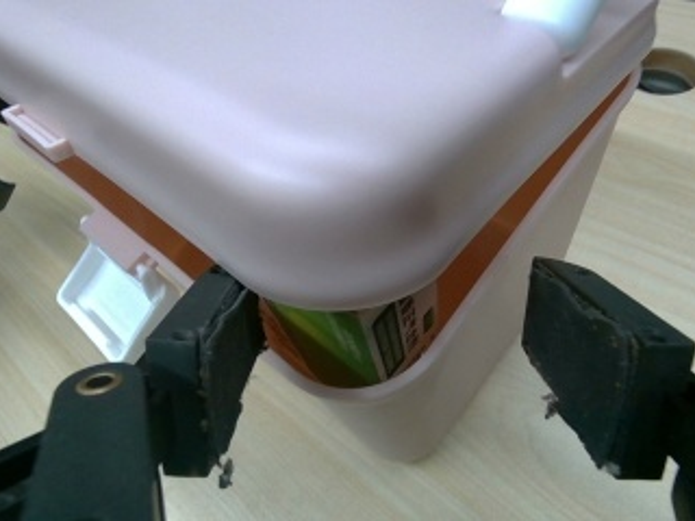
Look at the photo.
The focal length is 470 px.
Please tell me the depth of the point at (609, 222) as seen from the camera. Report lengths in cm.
The point at (609, 222) lies at roughly 26.4 cm from the camera.
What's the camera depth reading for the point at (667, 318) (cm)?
The range from the camera to the point at (667, 318) is 23.0 cm.
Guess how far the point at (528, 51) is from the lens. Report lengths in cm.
The estimated depth of the point at (528, 51) from the camera is 7.9 cm.
